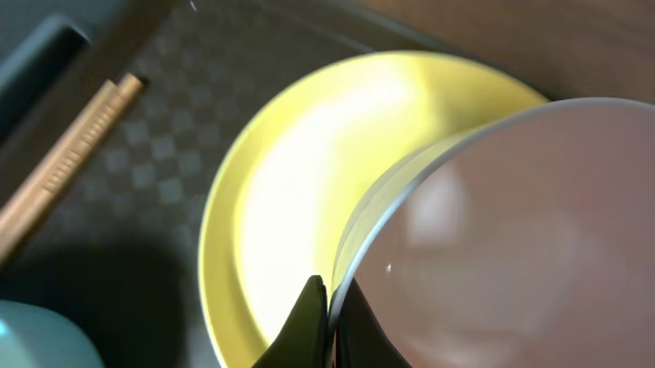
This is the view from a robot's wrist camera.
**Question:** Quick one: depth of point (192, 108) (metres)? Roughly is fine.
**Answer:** around 0.18 m

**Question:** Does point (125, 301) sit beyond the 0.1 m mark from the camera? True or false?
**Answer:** true

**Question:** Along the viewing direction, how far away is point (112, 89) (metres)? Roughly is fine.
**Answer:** around 0.18 m

